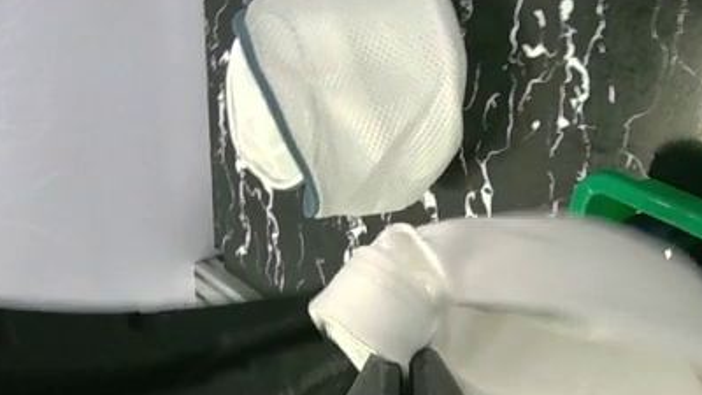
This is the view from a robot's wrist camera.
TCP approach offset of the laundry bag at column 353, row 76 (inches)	11.8
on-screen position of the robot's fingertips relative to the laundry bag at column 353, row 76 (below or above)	below
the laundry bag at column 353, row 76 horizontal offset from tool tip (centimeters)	left by 3.7
